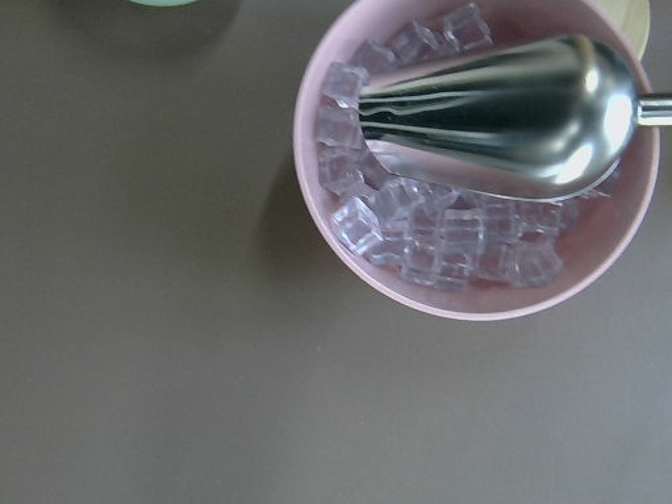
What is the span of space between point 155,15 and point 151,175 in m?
0.107

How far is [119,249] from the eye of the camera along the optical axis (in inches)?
15.77

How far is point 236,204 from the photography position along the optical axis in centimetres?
40.3

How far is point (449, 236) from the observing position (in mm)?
316

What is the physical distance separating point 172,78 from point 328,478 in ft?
0.923

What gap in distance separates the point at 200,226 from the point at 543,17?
0.240m

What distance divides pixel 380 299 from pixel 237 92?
0.547 feet

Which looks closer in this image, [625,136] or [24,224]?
[625,136]

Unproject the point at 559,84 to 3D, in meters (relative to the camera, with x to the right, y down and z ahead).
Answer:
(0.063, -0.047, 0.169)

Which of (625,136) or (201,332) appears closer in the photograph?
(625,136)

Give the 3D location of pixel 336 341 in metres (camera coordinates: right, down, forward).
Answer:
(0.000, 0.059, 0.400)

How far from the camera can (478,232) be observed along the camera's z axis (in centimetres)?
31.6

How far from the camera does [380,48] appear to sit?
0.305 m

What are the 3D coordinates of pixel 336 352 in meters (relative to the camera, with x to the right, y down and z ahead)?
(0.000, 0.066, 0.400)

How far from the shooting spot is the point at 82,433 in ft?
1.294

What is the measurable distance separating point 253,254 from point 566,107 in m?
0.265

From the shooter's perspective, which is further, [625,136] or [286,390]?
[286,390]

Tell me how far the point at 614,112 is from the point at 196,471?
333 millimetres

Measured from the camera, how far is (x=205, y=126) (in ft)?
1.330

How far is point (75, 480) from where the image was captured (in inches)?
15.47

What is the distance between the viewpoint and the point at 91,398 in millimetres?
396
